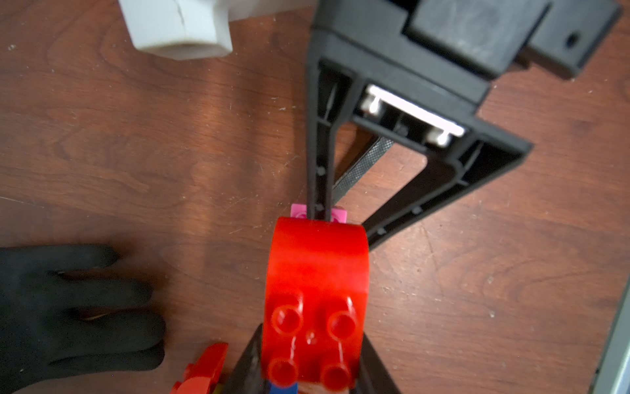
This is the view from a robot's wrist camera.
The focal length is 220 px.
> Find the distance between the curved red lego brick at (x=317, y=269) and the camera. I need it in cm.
7.0
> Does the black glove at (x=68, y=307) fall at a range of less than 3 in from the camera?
No
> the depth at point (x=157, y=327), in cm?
15.7
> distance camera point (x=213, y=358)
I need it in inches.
6.4
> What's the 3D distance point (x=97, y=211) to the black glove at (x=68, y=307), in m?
0.066
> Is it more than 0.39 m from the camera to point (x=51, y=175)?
No
